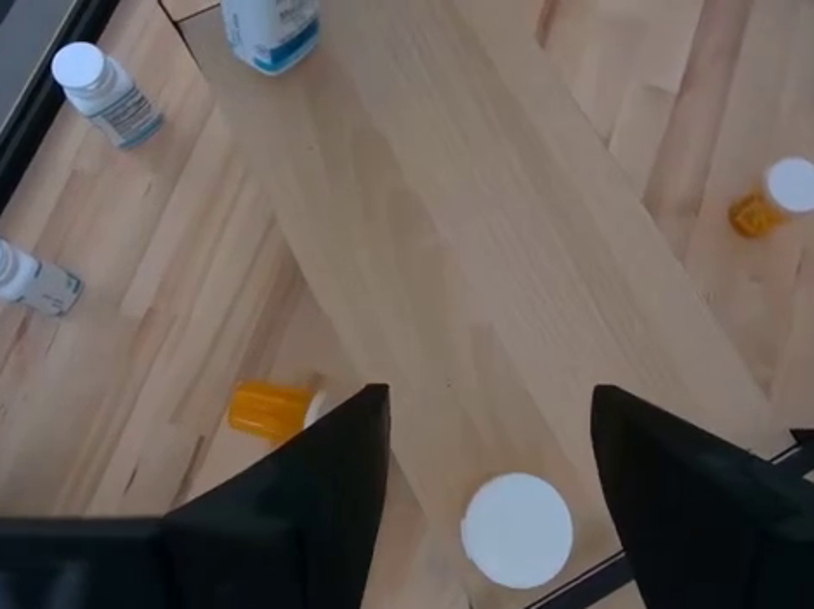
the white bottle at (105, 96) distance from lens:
0.434 m
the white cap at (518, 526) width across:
0.046 m
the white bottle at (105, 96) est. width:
0.048 m
